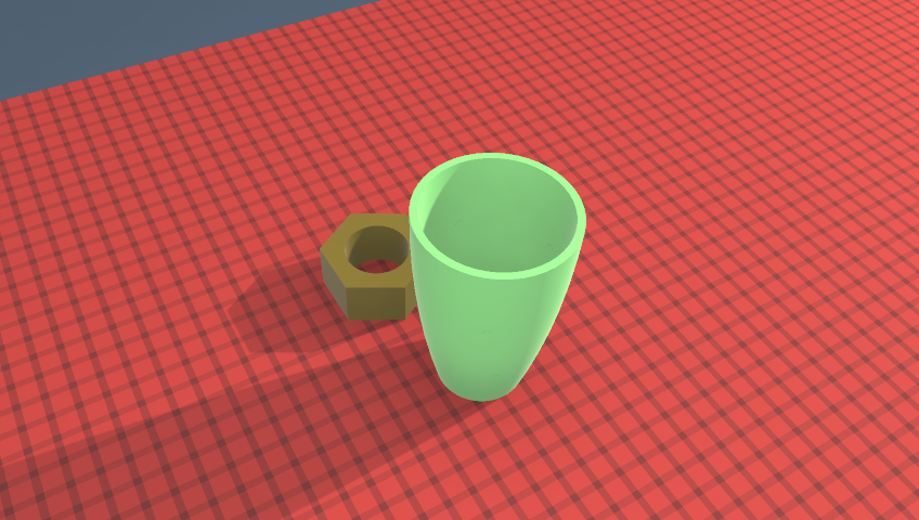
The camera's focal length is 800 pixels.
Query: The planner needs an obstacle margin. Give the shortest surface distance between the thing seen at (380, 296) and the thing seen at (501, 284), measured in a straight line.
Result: about 1.3 centimetres
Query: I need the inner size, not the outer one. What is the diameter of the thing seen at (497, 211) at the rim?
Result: about 4.8 centimetres
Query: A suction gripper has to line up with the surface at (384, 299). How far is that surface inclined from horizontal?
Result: about 90 deg
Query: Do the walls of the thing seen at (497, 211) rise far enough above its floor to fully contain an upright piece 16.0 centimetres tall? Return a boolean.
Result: false
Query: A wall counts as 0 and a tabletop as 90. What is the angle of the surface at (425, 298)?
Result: about 5 deg
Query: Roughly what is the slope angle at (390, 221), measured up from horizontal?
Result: about 2 deg
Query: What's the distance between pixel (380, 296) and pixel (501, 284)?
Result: about 8.8 centimetres
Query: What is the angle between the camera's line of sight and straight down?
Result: about 41 deg
